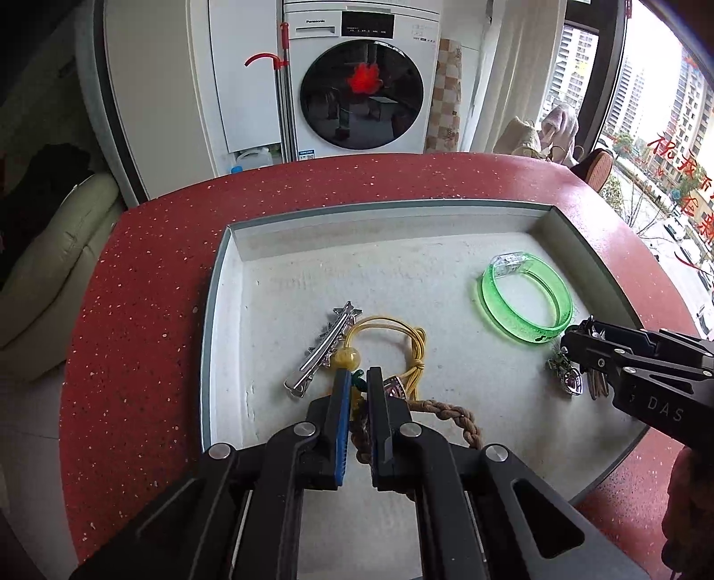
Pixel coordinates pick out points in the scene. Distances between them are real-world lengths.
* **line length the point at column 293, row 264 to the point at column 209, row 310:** 8 cm
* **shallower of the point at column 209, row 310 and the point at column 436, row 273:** the point at column 209, row 310
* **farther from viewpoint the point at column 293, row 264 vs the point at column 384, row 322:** the point at column 293, row 264
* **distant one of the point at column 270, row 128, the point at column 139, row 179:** the point at column 270, row 128
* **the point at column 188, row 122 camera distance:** 53 cm
